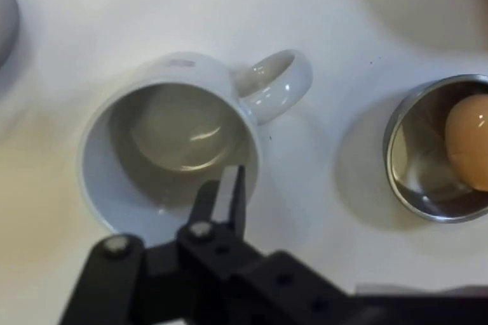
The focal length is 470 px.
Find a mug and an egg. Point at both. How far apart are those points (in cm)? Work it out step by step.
Mug: at (170, 132), depth ≈ 29.4 cm
Egg: at (483, 127), depth ≈ 27.7 cm
Gap in the image plane ≈ 19.0 cm
Depth gap = 29.4 - 27.7 = 1.7 cm
Straight-line distance = √(gap in the image plane² + depth gap²) = √(19.0² + 1.7²) = 19.1 cm
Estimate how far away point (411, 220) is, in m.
0.329
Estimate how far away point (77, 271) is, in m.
0.319
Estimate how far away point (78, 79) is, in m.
0.286
